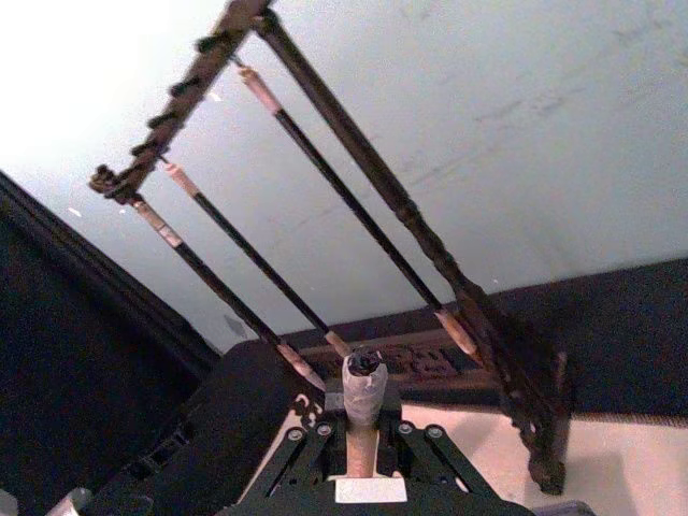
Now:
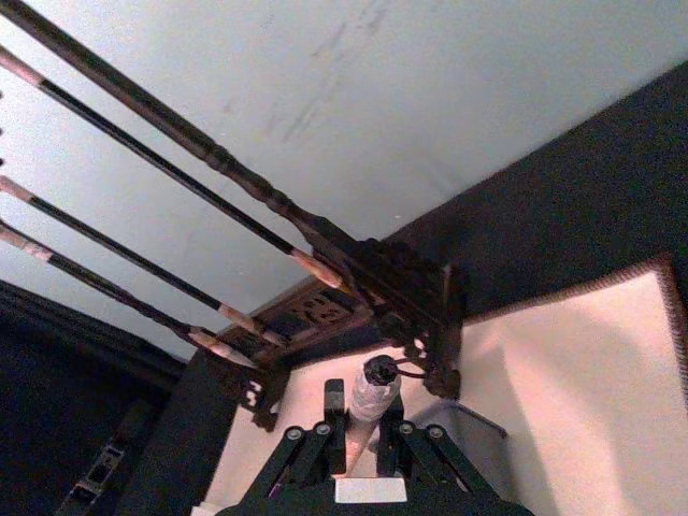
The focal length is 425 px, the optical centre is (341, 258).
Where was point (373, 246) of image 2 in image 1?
[511, 323]
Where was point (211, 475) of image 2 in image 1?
[247, 481]
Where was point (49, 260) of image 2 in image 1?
[178, 247]
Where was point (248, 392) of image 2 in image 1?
[311, 414]
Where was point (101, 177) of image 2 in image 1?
[216, 171]
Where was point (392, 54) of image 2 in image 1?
[557, 138]
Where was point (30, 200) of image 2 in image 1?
[195, 195]
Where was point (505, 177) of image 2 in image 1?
[631, 278]
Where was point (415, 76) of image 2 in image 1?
[571, 163]
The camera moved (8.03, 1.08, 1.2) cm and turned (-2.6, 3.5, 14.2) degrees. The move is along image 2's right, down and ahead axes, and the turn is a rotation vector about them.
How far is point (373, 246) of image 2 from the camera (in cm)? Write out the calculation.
Match in image 1: (511, 323)
Lens distortion: small
With the camera's turn undone = (511, 323) rotated by (2.6, -3.5, -14.2) degrees = (489, 263)
Parallax in x = 489 - 373 = 116 px
Pixels from centre = 489 - 341 = 148 px
Depth = (focal length × move right - pixels from centre × move ahead) / parallax = (425 × 8.03 - 148 × 1.2) / 116 = (3412.75 - 177.6) / 116 = 3235.15 / 116 = 27.9 cm
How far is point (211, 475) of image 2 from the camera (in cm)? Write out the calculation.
Match in image 1: (247, 481)
Lens distortion: small
With the camera's turn undone = (247, 481) rotated by (2.6, -3.5, -14.2) degrees = (277, 479)
Parallax in x = 277 - 211 = 66 px
Pixels from centre = 277 - 341 = -64 px
Depth = (focal length × move right - pixels from centre × move ahead) / parallax = (425 × 8.03 - (-64) × 1.2) / 66 = (3412.75 - (-76.8)) / 66 = 3489.55 / 66 = 52.9 cm
